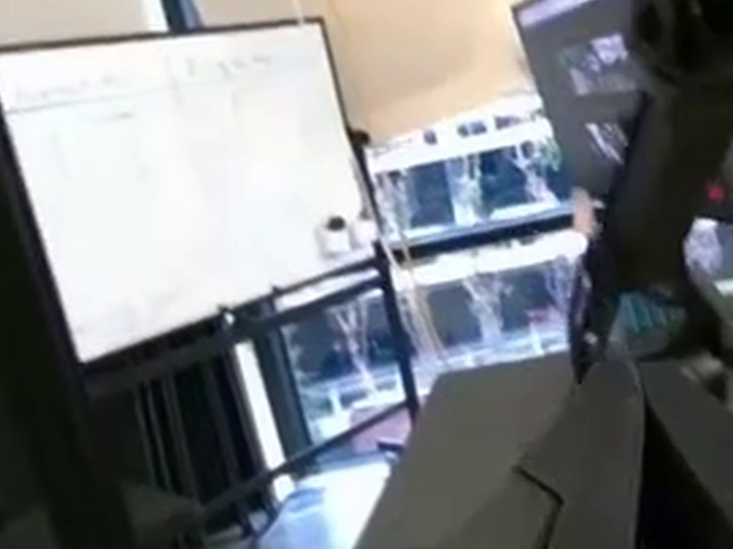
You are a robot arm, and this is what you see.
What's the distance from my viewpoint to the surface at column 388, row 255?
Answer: 3.29 metres
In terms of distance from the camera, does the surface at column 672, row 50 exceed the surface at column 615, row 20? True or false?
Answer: false
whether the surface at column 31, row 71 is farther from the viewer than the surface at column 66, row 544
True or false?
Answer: true
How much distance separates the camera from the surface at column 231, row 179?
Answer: 2.89 metres
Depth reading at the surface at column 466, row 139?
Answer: 3.24 metres
